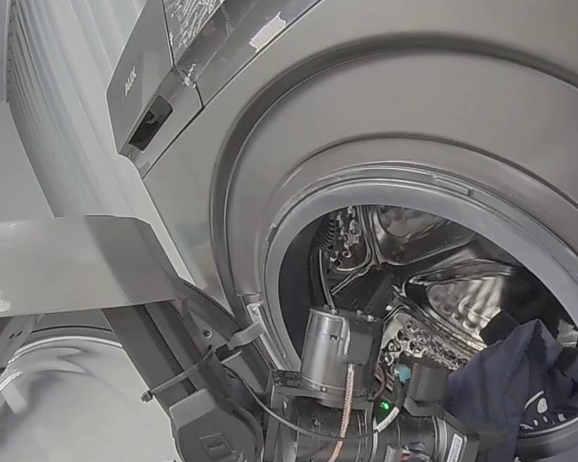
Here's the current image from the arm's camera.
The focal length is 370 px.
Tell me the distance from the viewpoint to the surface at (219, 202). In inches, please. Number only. 13.6
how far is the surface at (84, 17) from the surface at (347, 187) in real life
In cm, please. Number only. 185.4
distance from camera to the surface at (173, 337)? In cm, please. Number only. 23.9
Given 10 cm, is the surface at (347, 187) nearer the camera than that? No.
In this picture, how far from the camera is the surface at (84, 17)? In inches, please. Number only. 58.1
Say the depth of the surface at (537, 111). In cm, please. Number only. 13.2
